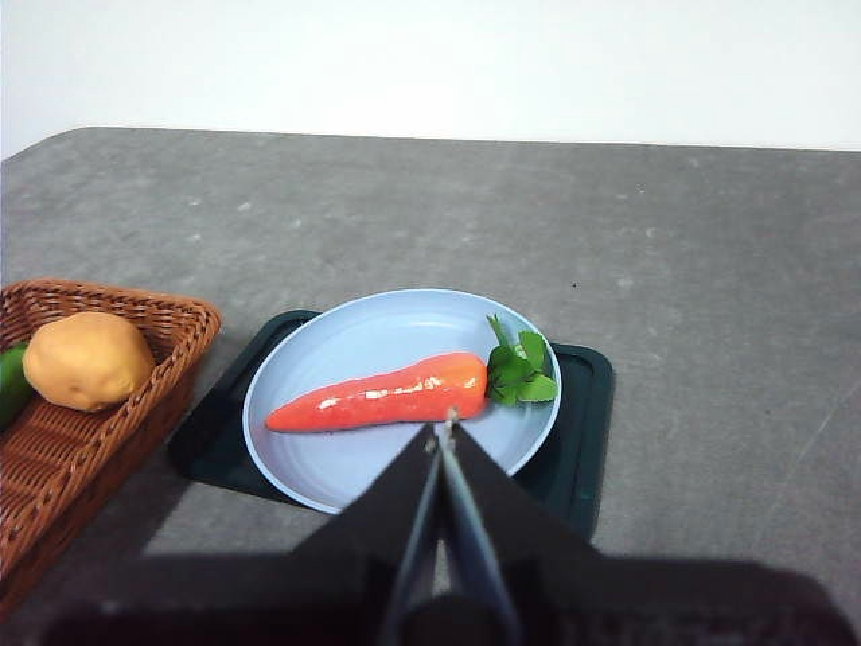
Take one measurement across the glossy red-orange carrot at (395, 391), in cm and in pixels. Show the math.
Actual span ≈ 12.5 cm
Opposite edges: (285, 404), (485, 382)
Apparent span = √((485 - 285)² + (404 - 382)²) = 201 px
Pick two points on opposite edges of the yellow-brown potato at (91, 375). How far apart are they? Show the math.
Actual span ≈ 6.3 cm
Opposite edges: (71, 315), (103, 408)
Apparent span = √((103 - 71)² + (408 - 315)²) = 98 px
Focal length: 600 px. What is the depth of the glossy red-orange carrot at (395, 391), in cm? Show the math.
Distance = focal length · actual span / apparent span = 600 · 12.5 / 201 = 37.3 cm
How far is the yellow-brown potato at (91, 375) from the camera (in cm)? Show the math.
Distance = focal length · actual span / apparent span = 600 · 6.3 / 98 = 38.6 cm
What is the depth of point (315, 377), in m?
0.418
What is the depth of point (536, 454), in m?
0.364
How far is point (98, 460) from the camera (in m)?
0.317
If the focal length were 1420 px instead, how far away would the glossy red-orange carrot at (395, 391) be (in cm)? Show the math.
Distance = focal length · actual span / apparent span = 1420 · 12.5 / 201 = 88.3 cm
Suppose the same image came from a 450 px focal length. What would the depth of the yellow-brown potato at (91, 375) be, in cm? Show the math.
Distance = focal length · actual span / apparent span = 450 · 6.3 / 98 = 28.9 cm
